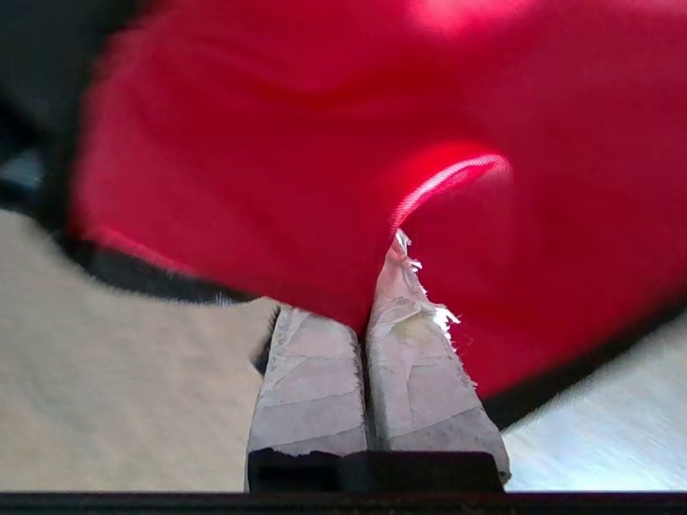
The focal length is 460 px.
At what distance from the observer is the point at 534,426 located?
33.2 cm

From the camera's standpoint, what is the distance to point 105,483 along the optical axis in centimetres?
39.0

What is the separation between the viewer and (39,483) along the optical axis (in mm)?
399

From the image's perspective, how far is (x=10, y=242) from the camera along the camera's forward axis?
31.7 centimetres
